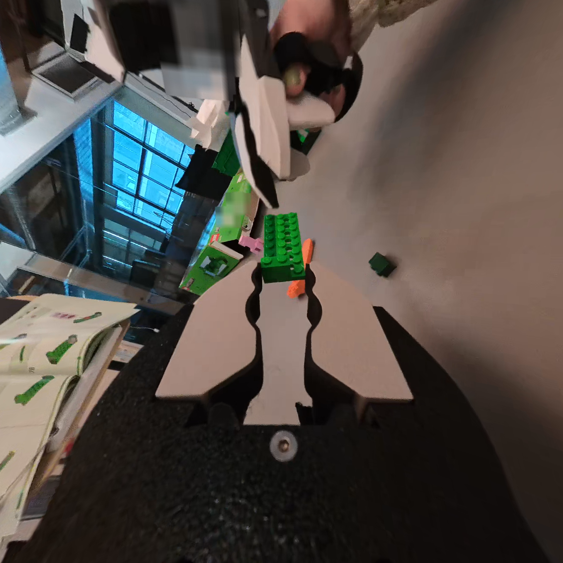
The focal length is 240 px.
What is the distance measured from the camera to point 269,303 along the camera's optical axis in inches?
11.87

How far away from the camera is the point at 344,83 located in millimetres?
188

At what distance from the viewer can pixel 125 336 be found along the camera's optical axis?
343.1cm

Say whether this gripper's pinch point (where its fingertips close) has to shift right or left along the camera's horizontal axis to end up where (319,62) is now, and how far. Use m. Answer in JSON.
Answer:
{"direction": "right", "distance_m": 0.024}

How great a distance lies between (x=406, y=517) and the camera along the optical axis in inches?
1.60

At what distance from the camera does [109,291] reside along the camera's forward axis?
347.7 centimetres

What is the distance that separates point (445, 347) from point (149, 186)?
5.76 m

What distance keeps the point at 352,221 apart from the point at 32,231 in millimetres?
5266

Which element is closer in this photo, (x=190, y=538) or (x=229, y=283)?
(x=190, y=538)

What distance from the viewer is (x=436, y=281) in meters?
0.13

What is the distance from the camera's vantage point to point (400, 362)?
0.07 meters

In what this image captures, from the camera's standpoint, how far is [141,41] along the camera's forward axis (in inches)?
6.54

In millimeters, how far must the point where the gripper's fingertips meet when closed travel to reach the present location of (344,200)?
144

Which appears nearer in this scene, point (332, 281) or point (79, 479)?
point (79, 479)

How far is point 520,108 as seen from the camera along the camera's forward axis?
12.8 centimetres

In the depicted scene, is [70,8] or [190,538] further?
[70,8]

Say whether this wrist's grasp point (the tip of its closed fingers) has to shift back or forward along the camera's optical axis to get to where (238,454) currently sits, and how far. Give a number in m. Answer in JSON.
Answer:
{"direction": "back", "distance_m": 0.096}

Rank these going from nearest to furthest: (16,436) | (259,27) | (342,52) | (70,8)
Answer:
1. (259,27)
2. (342,52)
3. (16,436)
4. (70,8)

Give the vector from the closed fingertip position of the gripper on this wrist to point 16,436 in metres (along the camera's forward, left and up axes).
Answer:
(0.143, 0.322, -0.197)

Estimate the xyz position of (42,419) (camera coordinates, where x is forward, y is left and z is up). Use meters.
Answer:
(0.303, 0.307, -0.177)

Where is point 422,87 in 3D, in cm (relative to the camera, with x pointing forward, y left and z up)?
(21.1, -12.6, 17.3)

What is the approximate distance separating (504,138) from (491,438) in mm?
151

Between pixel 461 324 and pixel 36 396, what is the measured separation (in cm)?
47.7

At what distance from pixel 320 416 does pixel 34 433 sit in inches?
14.59

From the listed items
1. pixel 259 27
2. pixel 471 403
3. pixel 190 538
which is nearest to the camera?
pixel 190 538

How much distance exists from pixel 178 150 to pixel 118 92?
3.554 ft

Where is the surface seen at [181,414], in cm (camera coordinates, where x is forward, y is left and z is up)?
(5.9, 2.5, -3.3)
